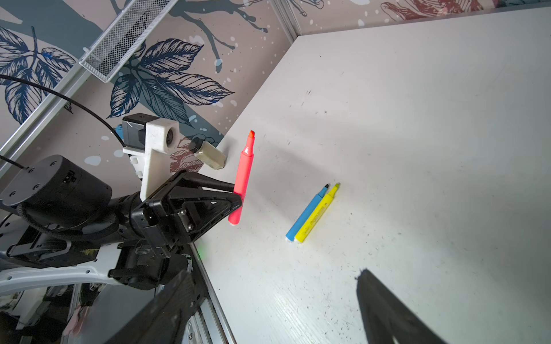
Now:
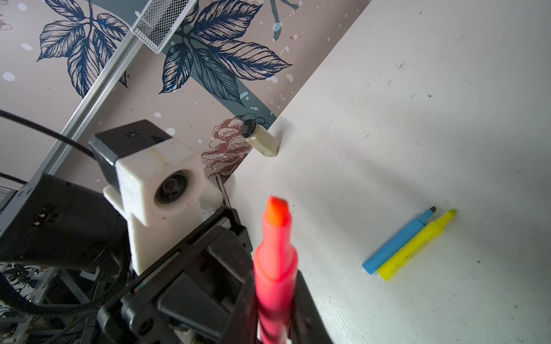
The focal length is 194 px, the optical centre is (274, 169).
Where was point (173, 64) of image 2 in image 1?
[121, 91]
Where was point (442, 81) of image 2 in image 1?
[332, 101]
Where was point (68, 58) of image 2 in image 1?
[6, 86]
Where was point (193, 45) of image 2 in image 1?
[141, 76]
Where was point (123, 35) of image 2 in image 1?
[69, 67]
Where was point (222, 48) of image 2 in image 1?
[169, 79]
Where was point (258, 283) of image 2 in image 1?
moved
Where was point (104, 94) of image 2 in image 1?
[46, 119]
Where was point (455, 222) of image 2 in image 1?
[339, 192]
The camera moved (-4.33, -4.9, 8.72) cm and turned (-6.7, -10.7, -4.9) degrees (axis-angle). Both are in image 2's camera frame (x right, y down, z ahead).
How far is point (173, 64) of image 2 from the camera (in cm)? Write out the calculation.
Match in image 1: (121, 91)
Lens distortion: small, but non-square pixels can throw off triangulation
Estimated depth ≈ 47.9 cm
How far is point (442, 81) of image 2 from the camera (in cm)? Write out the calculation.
Match in image 1: (332, 101)
Lens distortion: small
With the camera's turn undone = (332, 101) rotated by (6.7, 10.7, 4.9) degrees = (386, 75)
Parallax in x = 386 - 442 = -56 px
Pixels from centre = 386 - 274 = 112 px
Depth = (focal length · move right - pixels from centre · move ahead) / parallax = (194 · (-4.33) - 112 · 8.72) / (-56) = (-840.02 - 976.64) / (-56) = -1816.66 / (-56) = 32.4 cm
